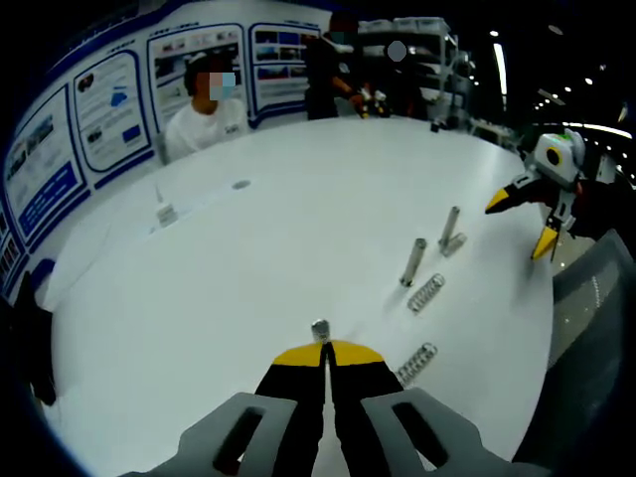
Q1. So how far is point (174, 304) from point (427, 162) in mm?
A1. 643 millimeters

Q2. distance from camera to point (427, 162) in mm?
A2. 512 millimeters

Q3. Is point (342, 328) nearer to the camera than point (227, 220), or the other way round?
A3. point (342, 328)

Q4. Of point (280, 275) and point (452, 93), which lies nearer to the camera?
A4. point (280, 275)

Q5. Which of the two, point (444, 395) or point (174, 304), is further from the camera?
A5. point (174, 304)

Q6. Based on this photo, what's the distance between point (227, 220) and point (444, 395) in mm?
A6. 363 millimeters

